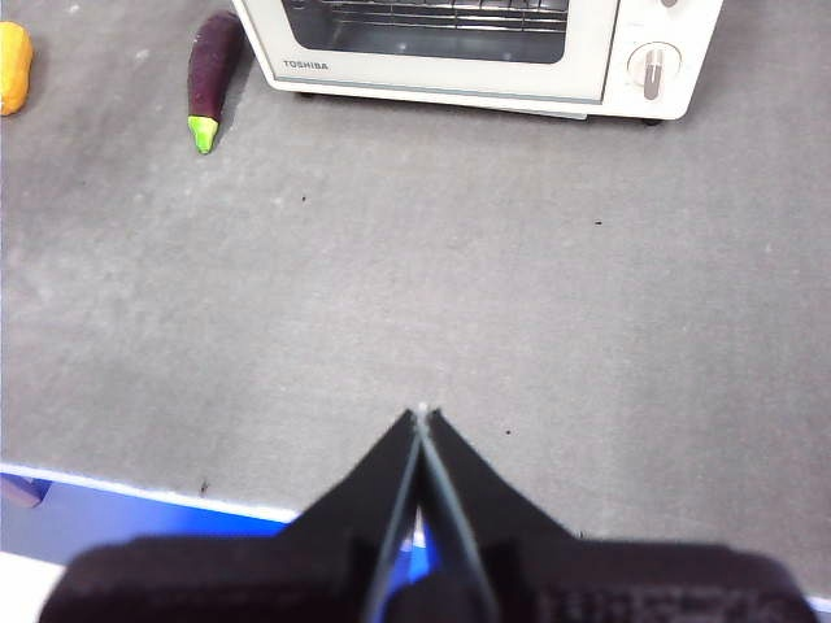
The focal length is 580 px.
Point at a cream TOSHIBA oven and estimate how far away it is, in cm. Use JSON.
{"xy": [578, 59], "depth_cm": 44.4}
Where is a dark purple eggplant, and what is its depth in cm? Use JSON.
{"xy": [217, 44], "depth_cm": 56.7}
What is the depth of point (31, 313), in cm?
47.6
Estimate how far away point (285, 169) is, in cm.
52.3
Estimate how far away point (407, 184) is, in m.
0.501
